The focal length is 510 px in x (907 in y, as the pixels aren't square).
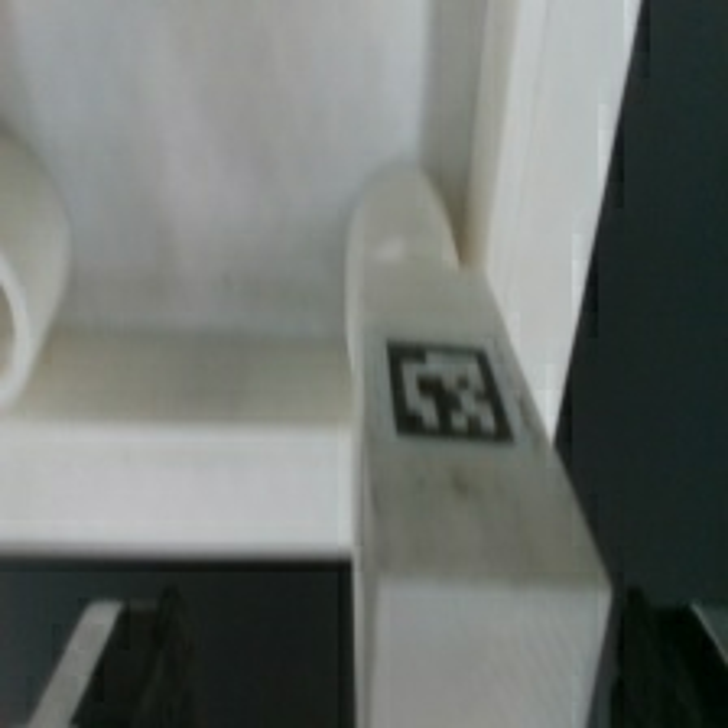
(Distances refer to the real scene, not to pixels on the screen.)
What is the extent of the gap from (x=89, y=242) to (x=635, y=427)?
190 mm

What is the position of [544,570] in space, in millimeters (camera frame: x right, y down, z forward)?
(25, 17, 72)

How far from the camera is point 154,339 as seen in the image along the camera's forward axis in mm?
160

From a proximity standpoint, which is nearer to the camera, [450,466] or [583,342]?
[450,466]

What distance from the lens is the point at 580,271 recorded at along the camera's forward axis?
0.135m

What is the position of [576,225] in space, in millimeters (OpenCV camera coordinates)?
(53, -19, 131)

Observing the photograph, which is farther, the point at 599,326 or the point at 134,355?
the point at 599,326

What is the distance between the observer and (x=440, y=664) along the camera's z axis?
7.2cm

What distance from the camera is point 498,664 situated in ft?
0.239

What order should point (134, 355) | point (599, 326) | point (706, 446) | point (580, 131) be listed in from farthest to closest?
point (706, 446), point (599, 326), point (134, 355), point (580, 131)

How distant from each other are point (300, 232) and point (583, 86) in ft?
0.260

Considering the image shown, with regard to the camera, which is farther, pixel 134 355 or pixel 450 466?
pixel 134 355

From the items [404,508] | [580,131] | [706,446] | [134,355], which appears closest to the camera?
[404,508]

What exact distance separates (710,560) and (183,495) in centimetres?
21.6

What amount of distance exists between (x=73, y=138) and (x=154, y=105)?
0.077 feet

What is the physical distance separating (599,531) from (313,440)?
13.0 cm

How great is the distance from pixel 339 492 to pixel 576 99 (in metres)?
0.088

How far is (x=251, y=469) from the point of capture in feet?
0.492

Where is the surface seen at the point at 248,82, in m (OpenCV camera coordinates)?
(-0.032, -0.042, 0.138)

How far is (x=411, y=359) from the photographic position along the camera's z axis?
0.100m

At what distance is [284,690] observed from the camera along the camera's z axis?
0.235 meters

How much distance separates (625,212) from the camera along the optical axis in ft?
0.532

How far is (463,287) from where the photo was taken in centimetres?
11.8
